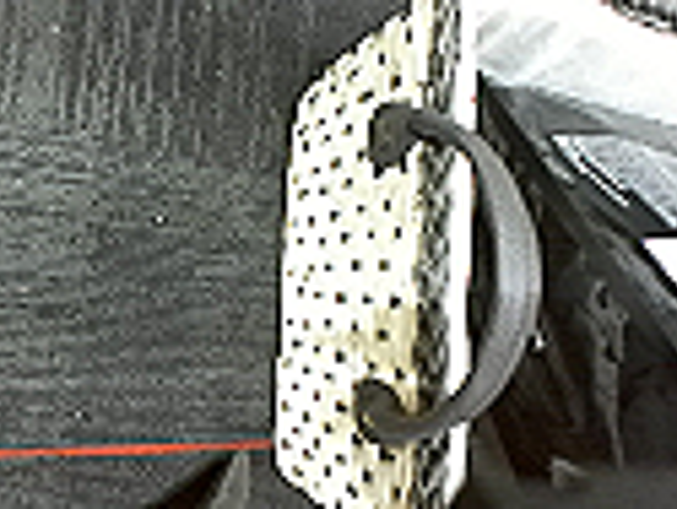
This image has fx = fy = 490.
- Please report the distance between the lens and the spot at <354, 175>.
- 269 millimeters
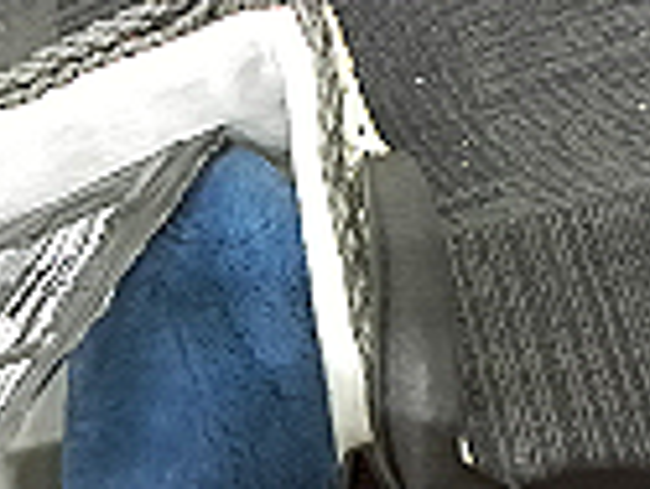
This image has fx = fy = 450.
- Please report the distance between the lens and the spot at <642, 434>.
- 243 millimeters
